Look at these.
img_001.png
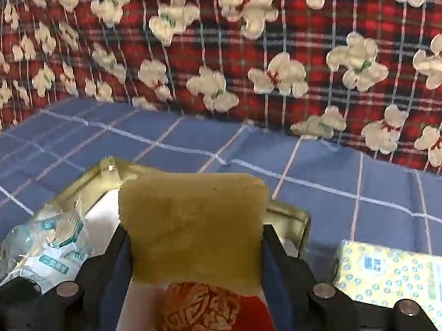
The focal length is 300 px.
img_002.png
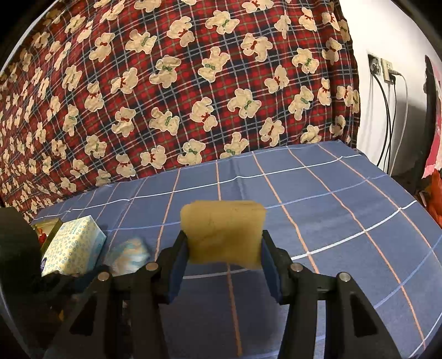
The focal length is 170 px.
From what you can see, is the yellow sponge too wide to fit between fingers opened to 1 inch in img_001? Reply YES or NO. YES
